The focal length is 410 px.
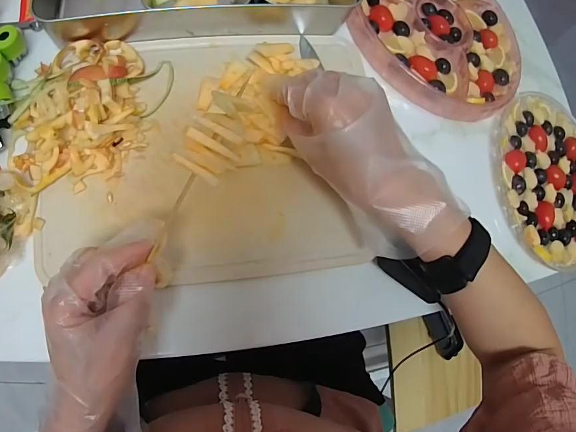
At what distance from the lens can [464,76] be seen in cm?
43.2

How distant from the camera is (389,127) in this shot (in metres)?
0.302

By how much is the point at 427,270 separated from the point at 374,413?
0.219 metres

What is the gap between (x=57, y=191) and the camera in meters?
0.320

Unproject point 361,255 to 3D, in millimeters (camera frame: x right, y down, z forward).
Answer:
(68, 36, 370)

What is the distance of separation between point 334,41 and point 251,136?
0.151m

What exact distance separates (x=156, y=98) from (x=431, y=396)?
2.218 feet

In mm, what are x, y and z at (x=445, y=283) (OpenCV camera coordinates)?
(131, 55, 314)

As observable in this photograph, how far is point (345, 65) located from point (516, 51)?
271 millimetres

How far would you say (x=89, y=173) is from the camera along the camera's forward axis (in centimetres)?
32.5

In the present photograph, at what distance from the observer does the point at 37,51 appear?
34.4 cm

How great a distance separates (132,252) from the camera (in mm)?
247

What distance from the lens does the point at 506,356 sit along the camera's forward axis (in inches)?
11.91

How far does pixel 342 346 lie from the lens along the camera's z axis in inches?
20.52

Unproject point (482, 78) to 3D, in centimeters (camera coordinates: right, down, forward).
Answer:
(24.9, -16.3, 44.6)

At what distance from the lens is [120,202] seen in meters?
0.334

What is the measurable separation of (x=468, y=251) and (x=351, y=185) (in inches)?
4.20

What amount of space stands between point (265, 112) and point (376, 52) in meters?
0.152
